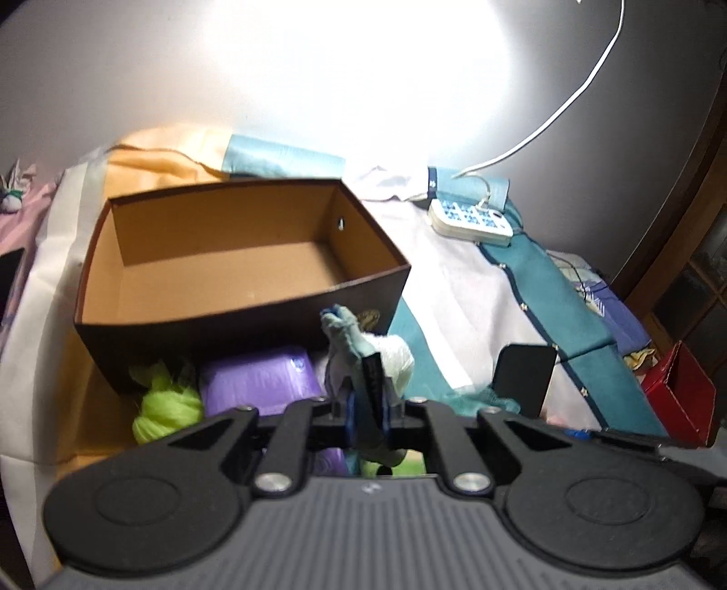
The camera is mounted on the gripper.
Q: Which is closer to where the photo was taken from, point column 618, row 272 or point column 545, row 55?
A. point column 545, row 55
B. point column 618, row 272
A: A.
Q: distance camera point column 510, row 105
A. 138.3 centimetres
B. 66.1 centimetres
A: B.
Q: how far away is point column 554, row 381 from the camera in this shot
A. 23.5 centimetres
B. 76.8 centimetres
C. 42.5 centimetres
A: C.
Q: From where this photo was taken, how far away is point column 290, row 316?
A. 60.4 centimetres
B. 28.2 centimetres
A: B.
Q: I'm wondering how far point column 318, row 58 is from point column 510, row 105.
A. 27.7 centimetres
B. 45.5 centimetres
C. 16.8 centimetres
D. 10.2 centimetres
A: B.
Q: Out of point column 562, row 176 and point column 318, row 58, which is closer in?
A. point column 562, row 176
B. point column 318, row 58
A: B.
